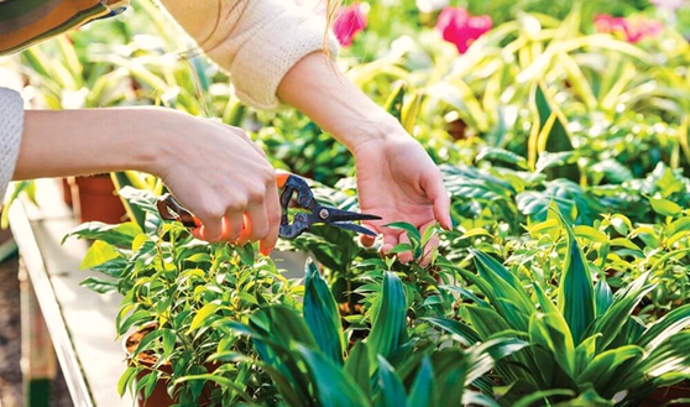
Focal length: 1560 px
the point at (0,176) camera distance:
110 centimetres.
distance from the terracotta flower pot at (98,199) to the pruning shears at (287,196):
60 centimetres.
distance from camera to the pruning shears at (287,196):
134 centimetres.
the terracotta flower pot at (98,199) camera range:
189 centimetres.
camera-to-green plant at (361,363) distance:
110 centimetres.
camera-to-point at (277,147) distance:
205 centimetres.
direct distance the green plant at (361,363)–the point at (265,67):
42 centimetres.
